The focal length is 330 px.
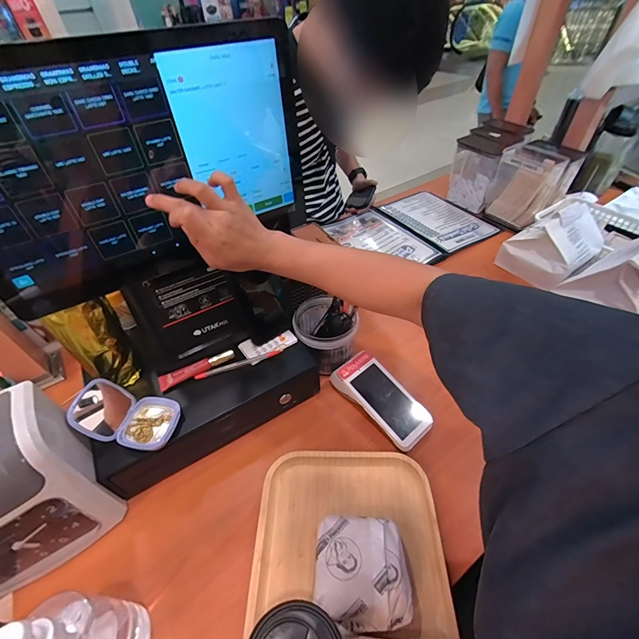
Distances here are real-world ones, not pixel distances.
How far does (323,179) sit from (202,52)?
0.60 metres

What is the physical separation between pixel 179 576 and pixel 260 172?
0.53m

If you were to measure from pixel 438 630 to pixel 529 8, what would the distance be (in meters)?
1.20

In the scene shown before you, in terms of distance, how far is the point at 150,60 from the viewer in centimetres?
31.6

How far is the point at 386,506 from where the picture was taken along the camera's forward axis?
466mm

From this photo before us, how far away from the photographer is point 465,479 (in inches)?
18.81

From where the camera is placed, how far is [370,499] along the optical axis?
1.552 ft

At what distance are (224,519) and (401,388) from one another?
13.11 inches

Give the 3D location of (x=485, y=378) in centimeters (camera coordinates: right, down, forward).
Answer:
(13.8, 4.9, 27.7)

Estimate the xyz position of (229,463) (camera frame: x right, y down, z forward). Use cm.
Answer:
(-13.9, 22.2, 51.6)

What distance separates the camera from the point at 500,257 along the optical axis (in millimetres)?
803

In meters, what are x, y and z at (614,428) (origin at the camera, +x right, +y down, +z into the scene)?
(0.163, 0.060, 0.185)

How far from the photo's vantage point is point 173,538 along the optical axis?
45.1cm

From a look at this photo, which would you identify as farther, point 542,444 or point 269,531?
point 269,531

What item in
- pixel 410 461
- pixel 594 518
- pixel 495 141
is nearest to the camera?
pixel 594 518

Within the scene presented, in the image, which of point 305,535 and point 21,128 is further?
point 305,535

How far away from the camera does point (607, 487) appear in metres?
0.18

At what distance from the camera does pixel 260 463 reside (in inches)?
20.37

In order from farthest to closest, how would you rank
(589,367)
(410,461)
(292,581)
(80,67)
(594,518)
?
1. (410,461)
2. (292,581)
3. (80,67)
4. (589,367)
5. (594,518)

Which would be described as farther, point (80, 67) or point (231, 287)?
point (231, 287)

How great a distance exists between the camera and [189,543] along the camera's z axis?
0.45m

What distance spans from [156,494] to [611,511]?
52.5 cm

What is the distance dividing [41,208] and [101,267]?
84mm
